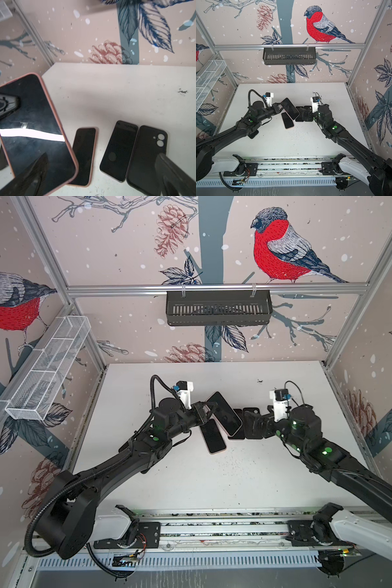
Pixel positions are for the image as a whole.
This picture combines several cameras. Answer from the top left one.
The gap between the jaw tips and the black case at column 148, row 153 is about 244mm.
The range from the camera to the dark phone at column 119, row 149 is 309mm.
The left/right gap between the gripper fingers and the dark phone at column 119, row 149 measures 49mm to the right.
